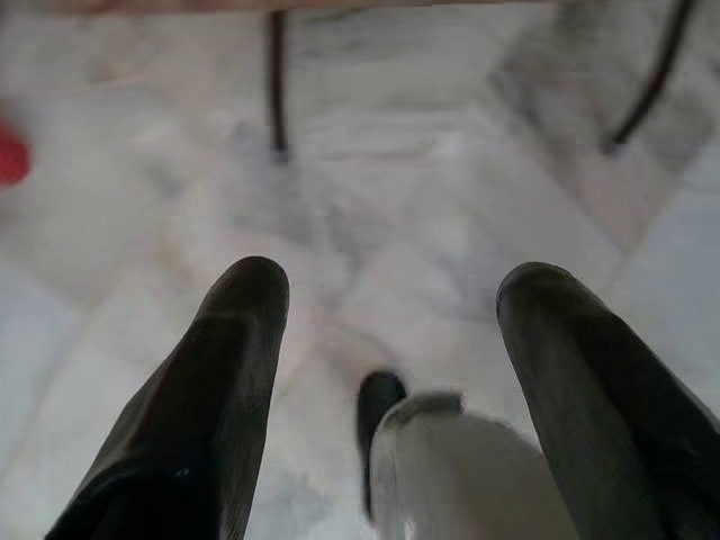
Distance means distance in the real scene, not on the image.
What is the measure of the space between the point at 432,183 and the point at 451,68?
0.27 meters

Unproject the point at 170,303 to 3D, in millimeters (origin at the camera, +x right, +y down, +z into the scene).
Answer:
(-258, 48, 614)

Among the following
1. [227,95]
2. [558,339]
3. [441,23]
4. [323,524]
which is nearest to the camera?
[558,339]

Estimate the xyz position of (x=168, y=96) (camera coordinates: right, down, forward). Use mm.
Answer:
(-329, -294, 773)

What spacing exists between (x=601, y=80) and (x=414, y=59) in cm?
33.2

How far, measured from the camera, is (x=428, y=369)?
0.62m

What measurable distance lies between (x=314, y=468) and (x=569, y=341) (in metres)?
0.59

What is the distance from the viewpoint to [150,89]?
78.7cm

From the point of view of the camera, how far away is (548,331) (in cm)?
8.2

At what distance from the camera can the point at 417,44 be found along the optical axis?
2.629 ft

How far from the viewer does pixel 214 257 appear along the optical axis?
0.62m

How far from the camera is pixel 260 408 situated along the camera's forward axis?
0.261ft

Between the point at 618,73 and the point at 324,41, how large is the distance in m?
0.52

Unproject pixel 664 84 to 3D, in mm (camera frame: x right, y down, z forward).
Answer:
(427, -257, 631)

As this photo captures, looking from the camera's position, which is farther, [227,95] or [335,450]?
[227,95]

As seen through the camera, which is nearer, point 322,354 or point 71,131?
point 322,354

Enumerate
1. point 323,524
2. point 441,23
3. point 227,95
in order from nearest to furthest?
point 323,524
point 227,95
point 441,23

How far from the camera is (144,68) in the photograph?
79.9cm

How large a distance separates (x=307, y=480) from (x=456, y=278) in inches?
13.26

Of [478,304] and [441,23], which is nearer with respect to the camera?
[478,304]

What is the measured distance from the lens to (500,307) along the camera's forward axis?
4.12 inches

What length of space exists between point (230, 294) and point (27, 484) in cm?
71.4

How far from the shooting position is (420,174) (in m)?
0.66
